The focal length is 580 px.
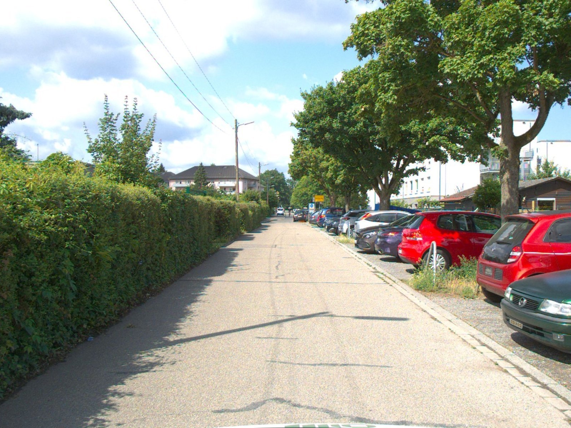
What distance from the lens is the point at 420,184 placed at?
7690cm

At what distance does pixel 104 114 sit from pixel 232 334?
6.91 m

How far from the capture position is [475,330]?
7259 millimetres

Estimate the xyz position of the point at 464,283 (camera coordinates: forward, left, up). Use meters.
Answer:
(11.47, -3.58, -1.32)

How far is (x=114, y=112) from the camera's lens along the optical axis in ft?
41.8

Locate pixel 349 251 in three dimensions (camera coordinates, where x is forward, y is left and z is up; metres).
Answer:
(20.55, -2.30, -1.29)

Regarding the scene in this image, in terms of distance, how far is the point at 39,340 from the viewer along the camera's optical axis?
5.31 m

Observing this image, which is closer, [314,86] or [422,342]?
[422,342]

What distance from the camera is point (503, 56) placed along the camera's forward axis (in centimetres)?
855

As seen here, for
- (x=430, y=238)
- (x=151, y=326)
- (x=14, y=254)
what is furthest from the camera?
(x=430, y=238)

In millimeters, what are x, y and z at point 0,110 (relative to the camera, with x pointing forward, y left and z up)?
(28632, 13984, 4877)

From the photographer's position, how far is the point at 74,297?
6.27 meters

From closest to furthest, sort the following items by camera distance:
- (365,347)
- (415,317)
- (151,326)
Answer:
(365,347), (151,326), (415,317)

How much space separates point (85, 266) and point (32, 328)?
1.77 meters

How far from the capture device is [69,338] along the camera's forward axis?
6.25 metres

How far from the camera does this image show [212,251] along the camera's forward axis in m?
18.4

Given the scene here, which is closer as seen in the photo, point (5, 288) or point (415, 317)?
point (5, 288)

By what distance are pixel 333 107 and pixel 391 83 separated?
1305 centimetres

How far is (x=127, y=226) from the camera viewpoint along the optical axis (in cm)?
888

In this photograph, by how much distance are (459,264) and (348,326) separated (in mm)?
6515

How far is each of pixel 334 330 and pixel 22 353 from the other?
12.0ft

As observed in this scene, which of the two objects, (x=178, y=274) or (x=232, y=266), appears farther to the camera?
(x=232, y=266)

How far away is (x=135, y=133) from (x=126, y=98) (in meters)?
0.79
